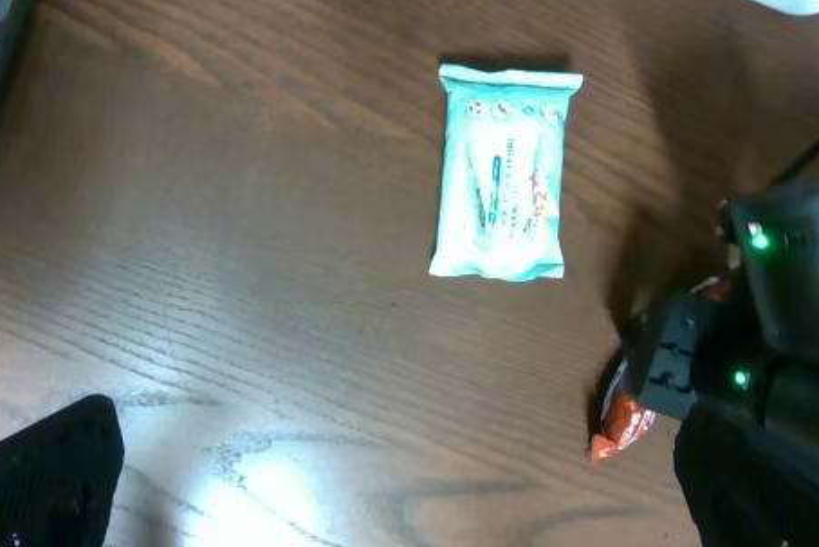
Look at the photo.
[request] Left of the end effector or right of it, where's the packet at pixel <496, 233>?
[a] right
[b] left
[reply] a
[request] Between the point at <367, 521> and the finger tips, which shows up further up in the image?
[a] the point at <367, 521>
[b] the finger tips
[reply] b
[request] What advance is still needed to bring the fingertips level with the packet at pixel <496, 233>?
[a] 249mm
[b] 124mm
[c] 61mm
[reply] a
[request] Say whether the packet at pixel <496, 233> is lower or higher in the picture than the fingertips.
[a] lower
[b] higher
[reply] b
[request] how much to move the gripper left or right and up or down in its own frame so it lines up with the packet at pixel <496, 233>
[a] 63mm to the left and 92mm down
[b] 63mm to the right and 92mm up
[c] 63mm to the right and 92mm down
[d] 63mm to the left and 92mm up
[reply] c
